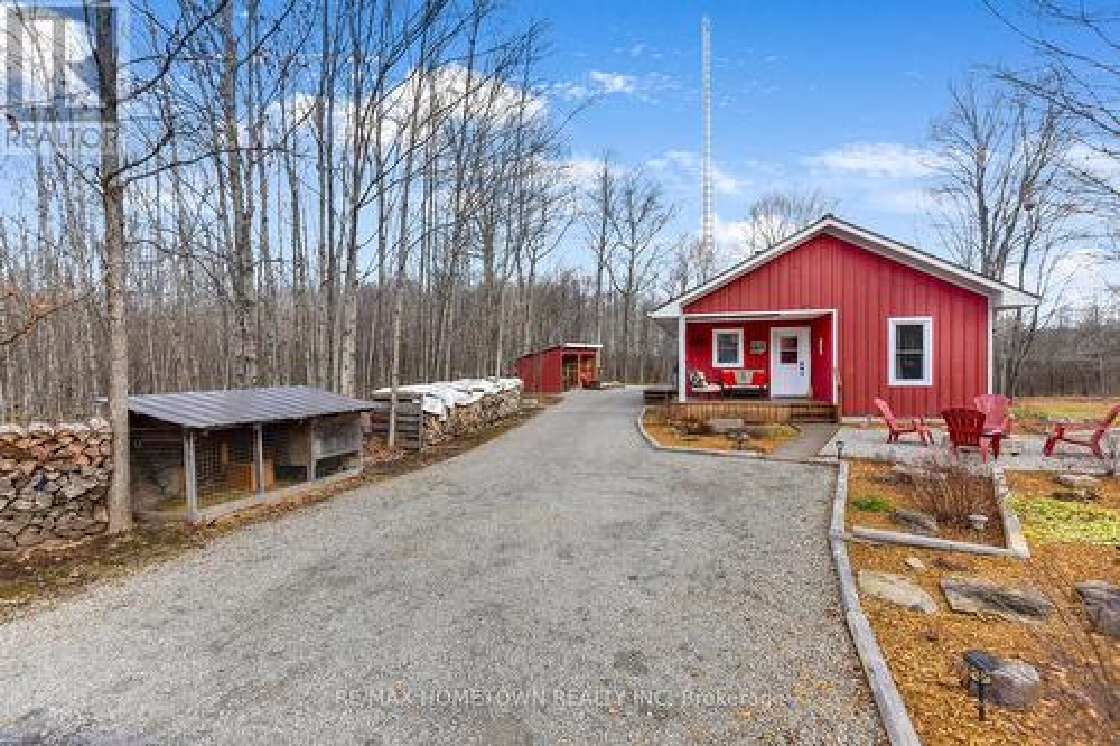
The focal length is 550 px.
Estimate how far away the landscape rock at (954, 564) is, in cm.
487.7
